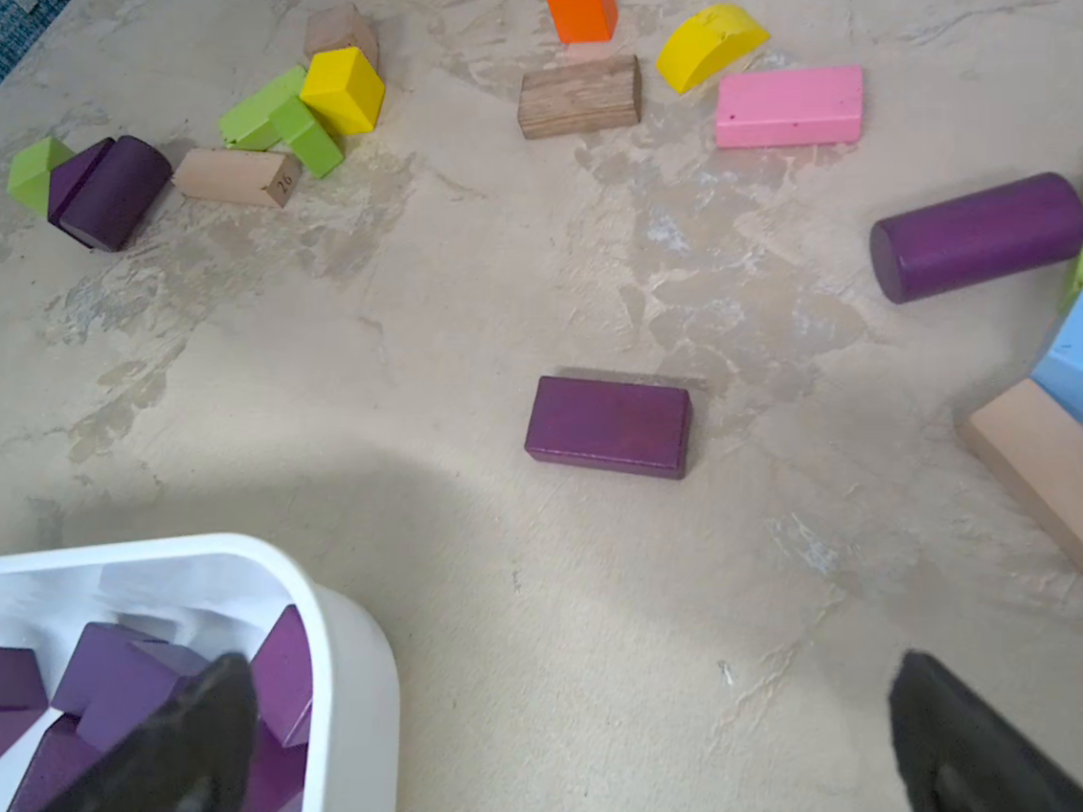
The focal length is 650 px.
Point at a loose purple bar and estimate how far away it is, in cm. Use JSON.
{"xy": [606, 427], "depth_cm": 24.0}
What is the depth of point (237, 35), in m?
0.450
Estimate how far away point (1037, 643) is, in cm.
19.2
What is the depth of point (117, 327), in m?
0.355
